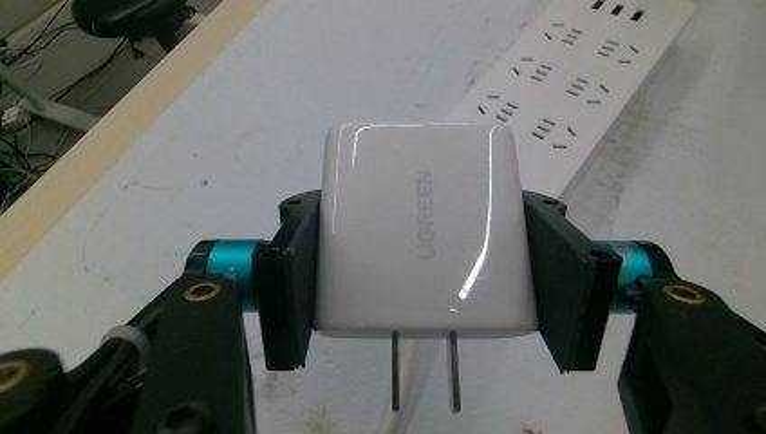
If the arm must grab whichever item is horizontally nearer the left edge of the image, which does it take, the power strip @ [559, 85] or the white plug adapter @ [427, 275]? the white plug adapter
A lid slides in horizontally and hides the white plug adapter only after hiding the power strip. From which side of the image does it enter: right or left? right
